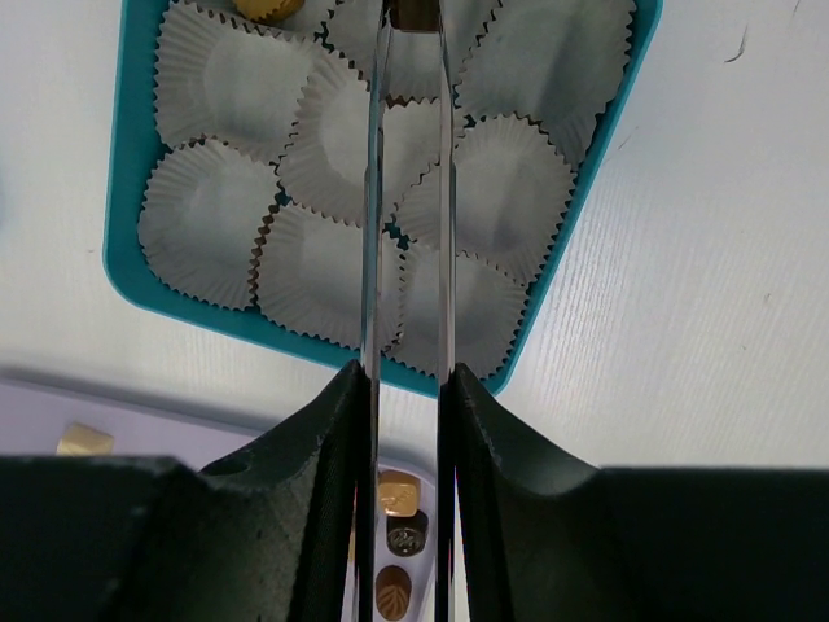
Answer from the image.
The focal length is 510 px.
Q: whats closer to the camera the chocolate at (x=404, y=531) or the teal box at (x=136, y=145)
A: the teal box
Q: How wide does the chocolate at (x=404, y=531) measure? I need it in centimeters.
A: 2.4 cm
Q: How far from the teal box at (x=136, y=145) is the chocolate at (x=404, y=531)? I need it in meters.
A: 0.248 m
